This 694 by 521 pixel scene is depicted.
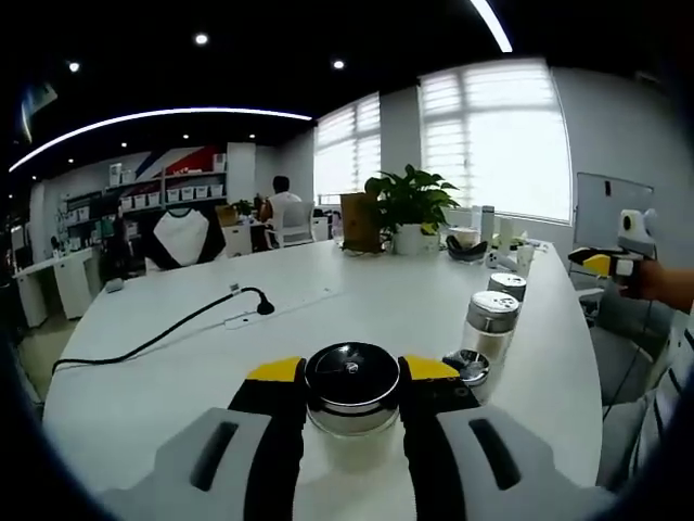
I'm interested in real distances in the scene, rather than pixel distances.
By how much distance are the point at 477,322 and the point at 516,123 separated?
7.975 ft

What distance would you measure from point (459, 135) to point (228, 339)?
263.8cm

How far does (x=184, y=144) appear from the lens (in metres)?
3.38

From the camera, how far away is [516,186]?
1719mm

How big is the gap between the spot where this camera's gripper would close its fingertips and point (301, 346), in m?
0.23

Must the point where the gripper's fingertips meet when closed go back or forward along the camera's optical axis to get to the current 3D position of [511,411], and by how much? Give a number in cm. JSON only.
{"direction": "forward", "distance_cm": 4.0}

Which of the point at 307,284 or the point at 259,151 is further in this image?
the point at 259,151

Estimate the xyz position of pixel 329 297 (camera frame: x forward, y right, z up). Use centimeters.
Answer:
(50.4, -5.7, -9.0)

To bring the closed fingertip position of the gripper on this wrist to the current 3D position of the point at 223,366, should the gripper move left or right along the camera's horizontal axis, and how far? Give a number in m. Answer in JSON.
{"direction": "left", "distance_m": 0.181}

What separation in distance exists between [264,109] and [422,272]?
3622 millimetres

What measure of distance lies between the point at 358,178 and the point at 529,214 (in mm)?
2459

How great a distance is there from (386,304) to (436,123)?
2565mm

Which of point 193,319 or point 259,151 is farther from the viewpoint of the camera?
point 259,151

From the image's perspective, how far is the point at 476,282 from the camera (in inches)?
22.66

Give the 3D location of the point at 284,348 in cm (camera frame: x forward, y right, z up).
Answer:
(31.3, -10.5, -13.8)

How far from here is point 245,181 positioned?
4.40m

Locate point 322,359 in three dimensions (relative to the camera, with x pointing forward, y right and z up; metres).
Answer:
(0.104, -0.016, -0.050)

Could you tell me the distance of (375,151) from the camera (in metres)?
3.00

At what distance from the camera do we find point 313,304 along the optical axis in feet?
1.55

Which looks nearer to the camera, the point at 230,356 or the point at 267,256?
the point at 230,356

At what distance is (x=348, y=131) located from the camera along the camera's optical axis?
3321 mm

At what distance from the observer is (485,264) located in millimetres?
730

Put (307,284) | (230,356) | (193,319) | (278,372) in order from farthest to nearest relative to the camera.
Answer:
(307,284) → (193,319) → (230,356) → (278,372)

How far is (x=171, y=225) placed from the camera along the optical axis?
0.84 m

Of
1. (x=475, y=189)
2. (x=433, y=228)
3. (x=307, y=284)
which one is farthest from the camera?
(x=475, y=189)

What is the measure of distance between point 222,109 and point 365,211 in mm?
3258

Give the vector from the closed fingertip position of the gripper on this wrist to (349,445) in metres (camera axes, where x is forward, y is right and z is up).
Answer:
(0.035, -0.002, -0.125)
